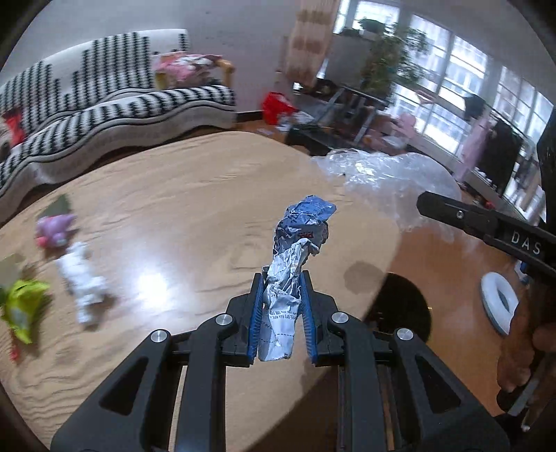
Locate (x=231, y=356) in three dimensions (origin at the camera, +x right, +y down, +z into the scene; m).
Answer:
(-0.017, 0.047, 0.065)

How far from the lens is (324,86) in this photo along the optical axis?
2.233 metres

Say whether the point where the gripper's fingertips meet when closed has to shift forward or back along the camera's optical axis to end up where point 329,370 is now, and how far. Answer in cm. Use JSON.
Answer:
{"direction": "forward", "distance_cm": 3.6}

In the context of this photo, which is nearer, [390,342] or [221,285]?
[390,342]

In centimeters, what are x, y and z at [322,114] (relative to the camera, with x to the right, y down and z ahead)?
(29.9, -75.7, 130.5)

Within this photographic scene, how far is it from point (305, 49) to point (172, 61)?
1473 mm

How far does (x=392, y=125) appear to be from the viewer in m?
1.533

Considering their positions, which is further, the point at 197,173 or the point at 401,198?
the point at 197,173

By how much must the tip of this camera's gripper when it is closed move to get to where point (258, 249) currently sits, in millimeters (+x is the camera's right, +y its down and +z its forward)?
(-25, -5, 134)

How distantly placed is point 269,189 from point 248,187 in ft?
0.120

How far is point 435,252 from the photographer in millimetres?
1021

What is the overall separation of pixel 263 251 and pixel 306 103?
2535mm

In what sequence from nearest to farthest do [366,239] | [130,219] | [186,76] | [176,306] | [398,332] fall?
1. [398,332]
2. [176,306]
3. [130,219]
4. [366,239]
5. [186,76]

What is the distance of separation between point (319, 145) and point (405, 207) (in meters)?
1.097

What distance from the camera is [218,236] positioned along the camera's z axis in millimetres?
268

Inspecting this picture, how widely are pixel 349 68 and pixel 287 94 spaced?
829 mm

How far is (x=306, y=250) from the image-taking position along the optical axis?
0.133 m

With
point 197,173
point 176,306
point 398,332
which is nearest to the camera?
point 398,332

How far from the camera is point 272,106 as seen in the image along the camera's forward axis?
1985 millimetres

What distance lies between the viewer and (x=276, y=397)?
14.2 centimetres

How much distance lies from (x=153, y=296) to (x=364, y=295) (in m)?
0.243

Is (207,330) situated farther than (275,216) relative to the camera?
No

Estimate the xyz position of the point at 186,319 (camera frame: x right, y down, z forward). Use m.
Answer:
(-0.091, 0.092, 0.181)

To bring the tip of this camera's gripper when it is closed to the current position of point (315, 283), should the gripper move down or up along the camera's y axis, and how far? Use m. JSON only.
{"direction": "down", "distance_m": 0.033}

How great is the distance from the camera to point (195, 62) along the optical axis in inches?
32.77

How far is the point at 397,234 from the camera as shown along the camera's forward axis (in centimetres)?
33.9

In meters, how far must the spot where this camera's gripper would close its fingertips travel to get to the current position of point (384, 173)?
0.113
